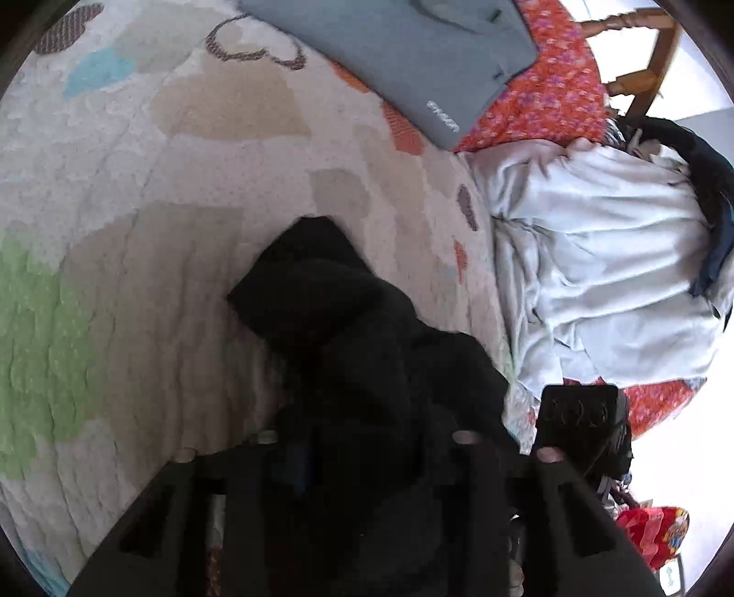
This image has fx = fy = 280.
farther item, the spot at pixel 201,437 vs the spot at pixel 547,173:
the spot at pixel 547,173
3D dist the spot at pixel 392,266 to the spot at pixel 201,437:
18 centimetres
farther-by the spot at pixel 494,340 vs the spot at pixel 416,127:
5 centimetres
the spot at pixel 560,157 distance to camera:
43 centimetres
the spot at pixel 269,267 depth estimate:
12 centimetres
lens-to-spot at pixel 392,266 distance:
22 centimetres
